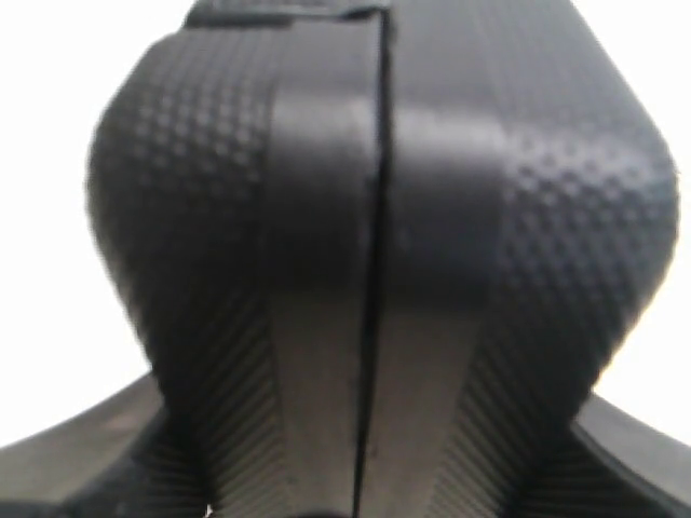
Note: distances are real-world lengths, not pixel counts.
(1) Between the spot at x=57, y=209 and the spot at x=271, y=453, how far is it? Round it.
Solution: About 0.28 metres, straight-line.
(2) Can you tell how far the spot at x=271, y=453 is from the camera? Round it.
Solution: Around 0.06 metres.
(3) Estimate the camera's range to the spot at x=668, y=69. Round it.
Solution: Around 0.48 metres.
